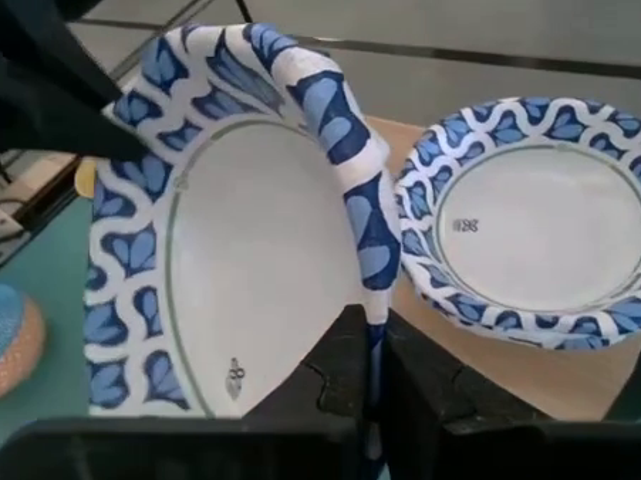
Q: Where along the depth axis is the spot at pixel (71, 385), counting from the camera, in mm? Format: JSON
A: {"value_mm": 419}
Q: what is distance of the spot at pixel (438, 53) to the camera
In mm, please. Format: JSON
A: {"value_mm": 2022}
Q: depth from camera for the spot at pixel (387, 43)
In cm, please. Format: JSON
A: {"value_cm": 219.5}
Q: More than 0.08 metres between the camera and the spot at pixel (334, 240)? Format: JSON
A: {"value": true}
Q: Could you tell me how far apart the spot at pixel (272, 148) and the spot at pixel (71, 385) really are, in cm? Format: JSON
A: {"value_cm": 38.1}
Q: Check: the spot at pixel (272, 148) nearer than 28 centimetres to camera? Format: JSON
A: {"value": true}
